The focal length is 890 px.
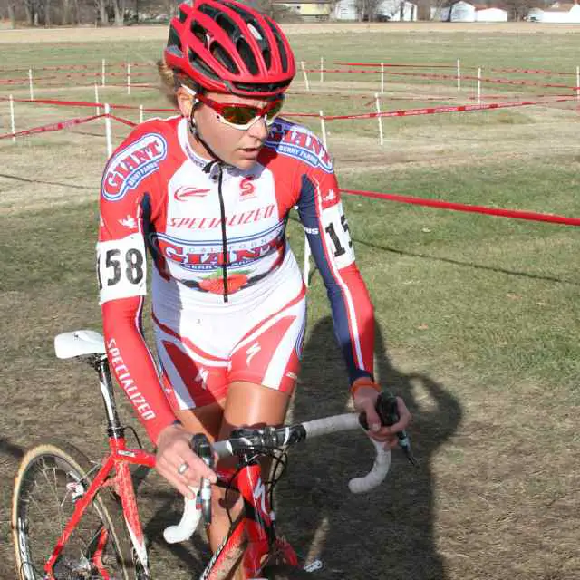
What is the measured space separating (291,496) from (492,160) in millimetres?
13312

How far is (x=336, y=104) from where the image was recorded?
93.6 ft

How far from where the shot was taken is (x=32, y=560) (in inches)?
147

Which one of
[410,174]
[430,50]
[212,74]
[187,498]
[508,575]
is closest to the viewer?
[187,498]

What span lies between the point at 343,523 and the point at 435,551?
537mm

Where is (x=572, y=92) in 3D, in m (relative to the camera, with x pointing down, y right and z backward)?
(-6.90, 9.88, -31.27)

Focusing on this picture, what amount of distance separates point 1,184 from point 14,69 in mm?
30535

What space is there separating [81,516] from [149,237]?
1060 millimetres

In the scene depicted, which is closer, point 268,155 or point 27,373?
point 268,155

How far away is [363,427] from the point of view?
2.52 metres

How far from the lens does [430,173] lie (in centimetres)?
1595

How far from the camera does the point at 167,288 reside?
3.40 metres

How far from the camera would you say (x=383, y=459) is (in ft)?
8.16

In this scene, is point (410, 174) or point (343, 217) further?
point (410, 174)

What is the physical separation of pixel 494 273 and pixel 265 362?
22.0 feet

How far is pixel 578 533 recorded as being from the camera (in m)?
4.64

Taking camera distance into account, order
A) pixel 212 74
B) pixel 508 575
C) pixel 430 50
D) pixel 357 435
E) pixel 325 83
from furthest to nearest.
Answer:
pixel 430 50, pixel 325 83, pixel 357 435, pixel 508 575, pixel 212 74

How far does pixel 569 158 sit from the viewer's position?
17.7 m

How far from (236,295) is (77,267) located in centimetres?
710

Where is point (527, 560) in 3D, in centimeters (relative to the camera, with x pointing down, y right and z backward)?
(134, 118, -443)

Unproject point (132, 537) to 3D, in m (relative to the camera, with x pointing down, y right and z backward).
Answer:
(0.92, -0.58, -3.30)

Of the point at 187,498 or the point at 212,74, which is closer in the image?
the point at 187,498

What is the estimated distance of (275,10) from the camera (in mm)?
3688
